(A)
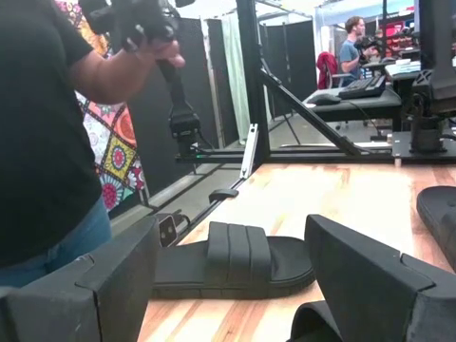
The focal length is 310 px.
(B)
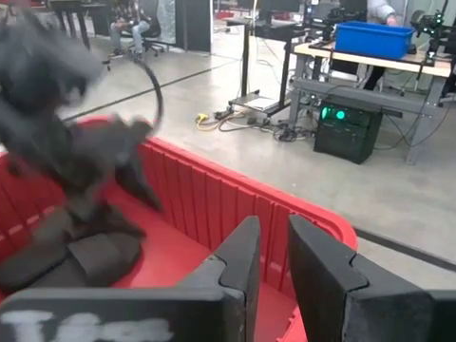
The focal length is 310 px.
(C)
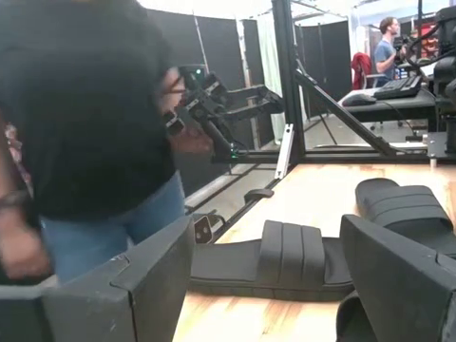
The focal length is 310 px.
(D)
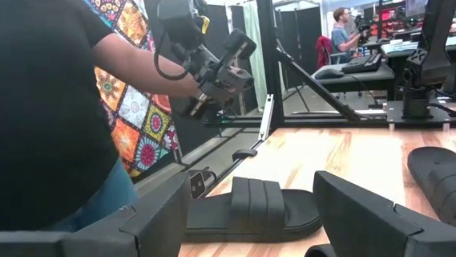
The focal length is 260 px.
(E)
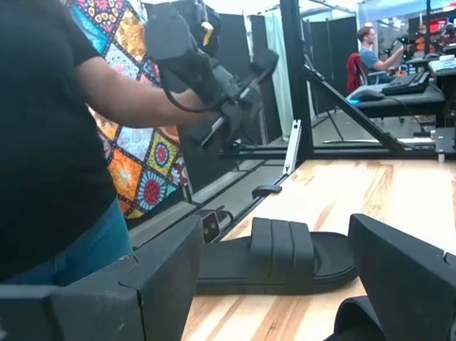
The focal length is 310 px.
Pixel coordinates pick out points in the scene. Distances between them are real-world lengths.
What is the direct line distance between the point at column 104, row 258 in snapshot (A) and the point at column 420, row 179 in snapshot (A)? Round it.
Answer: 66 cm
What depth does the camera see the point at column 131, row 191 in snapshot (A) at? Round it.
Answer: 270 cm
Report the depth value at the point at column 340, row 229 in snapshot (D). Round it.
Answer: 9 cm
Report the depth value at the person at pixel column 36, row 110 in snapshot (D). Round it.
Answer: 42 cm
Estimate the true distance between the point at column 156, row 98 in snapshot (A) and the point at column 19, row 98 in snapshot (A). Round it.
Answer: 255 cm
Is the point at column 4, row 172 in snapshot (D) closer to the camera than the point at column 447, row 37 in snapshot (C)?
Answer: yep
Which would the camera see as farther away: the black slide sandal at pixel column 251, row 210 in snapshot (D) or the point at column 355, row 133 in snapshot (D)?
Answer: the point at column 355, row 133 in snapshot (D)
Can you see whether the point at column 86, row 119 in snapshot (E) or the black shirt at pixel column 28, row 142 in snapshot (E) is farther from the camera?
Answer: the point at column 86, row 119 in snapshot (E)
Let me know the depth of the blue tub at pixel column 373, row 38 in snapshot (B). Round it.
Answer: 257 cm
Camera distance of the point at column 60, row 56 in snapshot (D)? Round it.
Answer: 44 cm
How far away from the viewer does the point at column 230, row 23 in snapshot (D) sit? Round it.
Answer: 353 cm
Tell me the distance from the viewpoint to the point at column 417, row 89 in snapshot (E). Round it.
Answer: 109 cm
